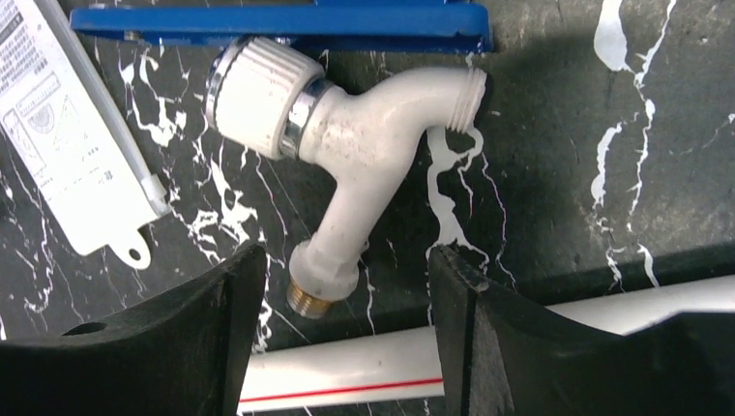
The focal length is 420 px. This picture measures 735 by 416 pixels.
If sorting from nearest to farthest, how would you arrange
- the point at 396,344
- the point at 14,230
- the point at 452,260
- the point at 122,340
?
the point at 122,340, the point at 452,260, the point at 396,344, the point at 14,230

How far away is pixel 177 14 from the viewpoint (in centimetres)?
13.0

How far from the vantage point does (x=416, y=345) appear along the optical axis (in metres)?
0.160

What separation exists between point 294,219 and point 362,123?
0.065 metres

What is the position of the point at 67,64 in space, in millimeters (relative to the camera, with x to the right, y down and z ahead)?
(-141, -67, 194)

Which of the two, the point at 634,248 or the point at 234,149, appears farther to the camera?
the point at 234,149

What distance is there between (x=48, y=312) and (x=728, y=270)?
355mm

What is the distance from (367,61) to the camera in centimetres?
15.0

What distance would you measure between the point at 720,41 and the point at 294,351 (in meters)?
0.188

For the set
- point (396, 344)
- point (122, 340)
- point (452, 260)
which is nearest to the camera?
point (122, 340)

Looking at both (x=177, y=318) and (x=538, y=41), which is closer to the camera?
(x=177, y=318)

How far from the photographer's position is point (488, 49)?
0.132 metres

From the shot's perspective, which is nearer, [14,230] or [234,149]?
[234,149]

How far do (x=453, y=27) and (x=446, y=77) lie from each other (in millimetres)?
19

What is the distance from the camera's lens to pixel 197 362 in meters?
0.083

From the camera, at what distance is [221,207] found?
19.4 cm

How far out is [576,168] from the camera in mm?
136

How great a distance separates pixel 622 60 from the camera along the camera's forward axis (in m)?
0.123

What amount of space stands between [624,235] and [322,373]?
12.6 cm

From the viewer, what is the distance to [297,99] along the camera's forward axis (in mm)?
131

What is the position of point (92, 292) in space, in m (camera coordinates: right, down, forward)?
(-0.165, 0.051, 0.249)

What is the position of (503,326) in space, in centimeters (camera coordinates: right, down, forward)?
(2.4, 2.1, 7.5)

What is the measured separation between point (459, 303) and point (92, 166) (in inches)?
7.92
